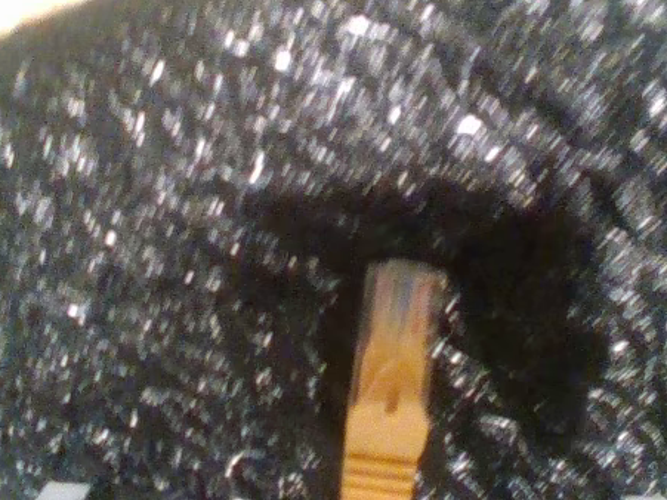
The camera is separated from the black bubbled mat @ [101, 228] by 13.7 cm.
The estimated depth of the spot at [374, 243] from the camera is 14.1 cm.
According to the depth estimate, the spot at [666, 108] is 13.8 cm from the camera.
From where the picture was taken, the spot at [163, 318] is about 14.1 cm away.
